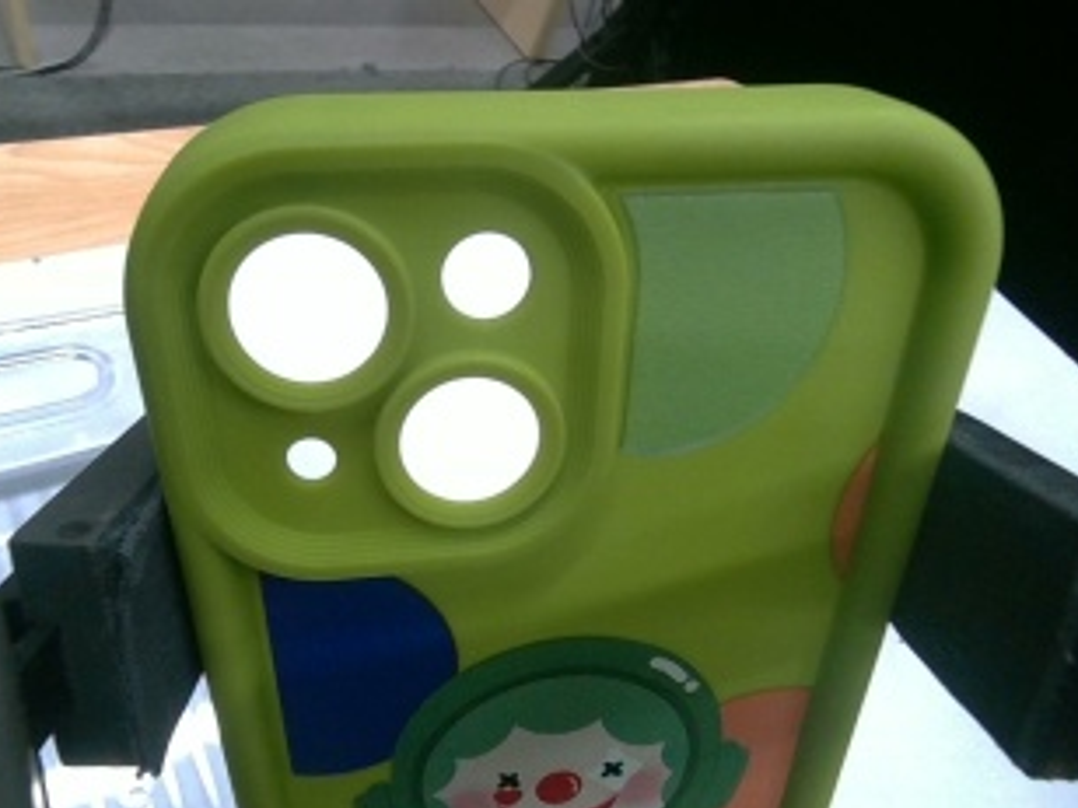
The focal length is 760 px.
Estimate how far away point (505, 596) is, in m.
0.078
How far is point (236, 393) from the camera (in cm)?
6.6
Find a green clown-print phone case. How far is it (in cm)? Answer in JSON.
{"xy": [554, 330], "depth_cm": 6.6}
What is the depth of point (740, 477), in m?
0.075
